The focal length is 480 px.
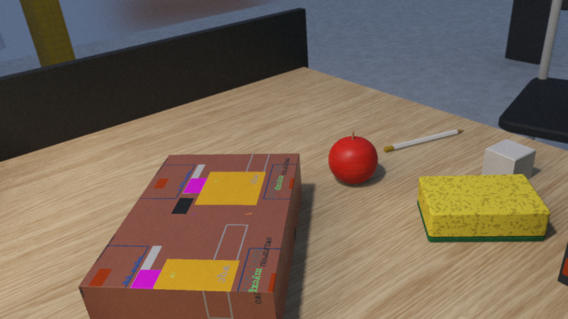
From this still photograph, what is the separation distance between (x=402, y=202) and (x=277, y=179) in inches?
5.97

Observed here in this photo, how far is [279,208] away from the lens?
0.45 meters

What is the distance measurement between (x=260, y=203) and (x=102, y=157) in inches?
13.65

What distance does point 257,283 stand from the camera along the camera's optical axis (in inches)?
14.31

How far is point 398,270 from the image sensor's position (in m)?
0.45

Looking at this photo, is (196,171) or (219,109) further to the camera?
(219,109)

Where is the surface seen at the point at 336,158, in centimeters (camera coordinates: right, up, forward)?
(6.2, 0.1, 56.3)

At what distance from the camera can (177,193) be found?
486 mm

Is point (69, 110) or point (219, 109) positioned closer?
point (69, 110)

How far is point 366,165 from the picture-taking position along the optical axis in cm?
55.6

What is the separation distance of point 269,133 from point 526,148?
0.35 m

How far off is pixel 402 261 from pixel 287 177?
0.14 metres

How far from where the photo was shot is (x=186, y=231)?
16.88 inches

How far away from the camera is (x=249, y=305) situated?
0.36m

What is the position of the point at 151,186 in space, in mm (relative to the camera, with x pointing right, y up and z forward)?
(-140, -28, 503)

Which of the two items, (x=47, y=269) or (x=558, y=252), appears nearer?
(x=558, y=252)

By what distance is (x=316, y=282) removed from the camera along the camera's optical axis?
44.0 cm

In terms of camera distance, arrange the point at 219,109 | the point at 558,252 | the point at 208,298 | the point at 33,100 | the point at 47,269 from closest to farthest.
1. the point at 208,298
2. the point at 558,252
3. the point at 47,269
4. the point at 33,100
5. the point at 219,109

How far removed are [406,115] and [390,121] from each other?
0.04 m

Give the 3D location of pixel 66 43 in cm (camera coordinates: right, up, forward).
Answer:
(-88.2, 47.0, 193.4)

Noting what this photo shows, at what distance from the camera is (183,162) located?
1.786ft

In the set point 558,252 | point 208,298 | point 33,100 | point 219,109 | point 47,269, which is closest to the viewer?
point 208,298

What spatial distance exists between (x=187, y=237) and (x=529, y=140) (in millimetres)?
487
